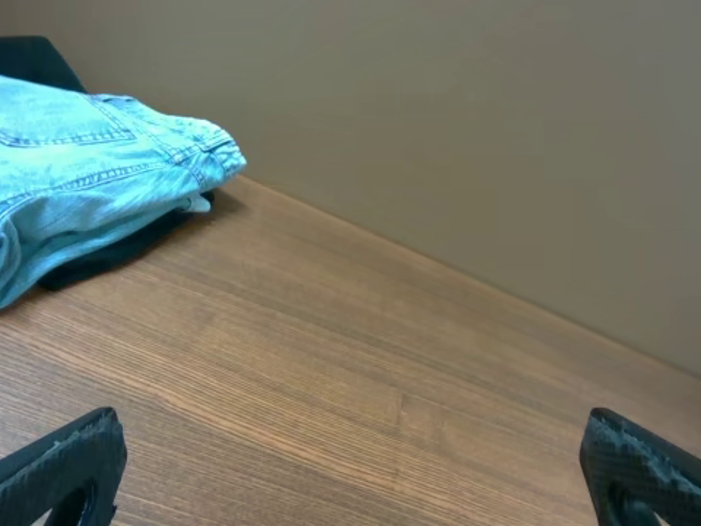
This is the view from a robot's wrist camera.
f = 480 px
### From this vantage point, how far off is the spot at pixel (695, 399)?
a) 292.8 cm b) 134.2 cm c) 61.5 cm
c)

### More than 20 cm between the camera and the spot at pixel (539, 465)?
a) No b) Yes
b)

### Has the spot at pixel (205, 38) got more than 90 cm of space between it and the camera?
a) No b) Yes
a)

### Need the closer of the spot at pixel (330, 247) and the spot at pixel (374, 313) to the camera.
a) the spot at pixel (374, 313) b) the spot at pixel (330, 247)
a)

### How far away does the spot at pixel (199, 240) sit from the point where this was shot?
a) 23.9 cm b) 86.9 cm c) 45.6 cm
c)

